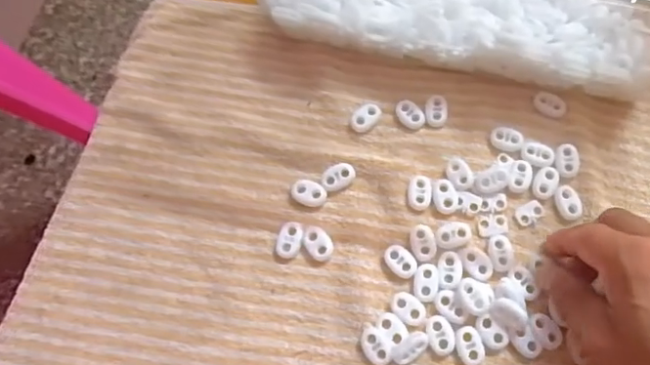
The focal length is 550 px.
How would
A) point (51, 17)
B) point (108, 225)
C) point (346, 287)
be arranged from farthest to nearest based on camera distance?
point (51, 17) → point (108, 225) → point (346, 287)

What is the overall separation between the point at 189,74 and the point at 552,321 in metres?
0.292

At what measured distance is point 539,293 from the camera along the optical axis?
0.316 metres

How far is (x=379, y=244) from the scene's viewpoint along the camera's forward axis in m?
0.346

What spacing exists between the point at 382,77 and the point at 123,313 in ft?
0.711

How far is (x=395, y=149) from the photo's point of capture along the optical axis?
0.364 m

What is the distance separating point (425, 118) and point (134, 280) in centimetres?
20.7

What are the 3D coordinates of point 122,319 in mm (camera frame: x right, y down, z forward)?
(-115, 80, 364)

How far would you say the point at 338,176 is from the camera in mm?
361

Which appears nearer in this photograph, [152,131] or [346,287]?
[346,287]

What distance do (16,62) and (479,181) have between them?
1.887 ft

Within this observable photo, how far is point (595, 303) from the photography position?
0.272 meters

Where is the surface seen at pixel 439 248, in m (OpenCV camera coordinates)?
(0.071, 0.041, 0.337)

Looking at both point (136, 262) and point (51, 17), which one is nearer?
point (136, 262)

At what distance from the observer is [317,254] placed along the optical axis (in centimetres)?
34.9

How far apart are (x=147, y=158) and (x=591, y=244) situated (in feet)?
0.938

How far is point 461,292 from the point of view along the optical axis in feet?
1.053

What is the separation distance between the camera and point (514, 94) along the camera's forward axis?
359 millimetres

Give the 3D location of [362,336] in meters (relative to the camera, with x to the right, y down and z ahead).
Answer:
(0.023, 0.089, 0.328)

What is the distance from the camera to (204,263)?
0.366 meters

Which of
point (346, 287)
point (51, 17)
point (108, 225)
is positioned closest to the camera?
point (346, 287)

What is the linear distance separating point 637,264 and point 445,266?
119 millimetres
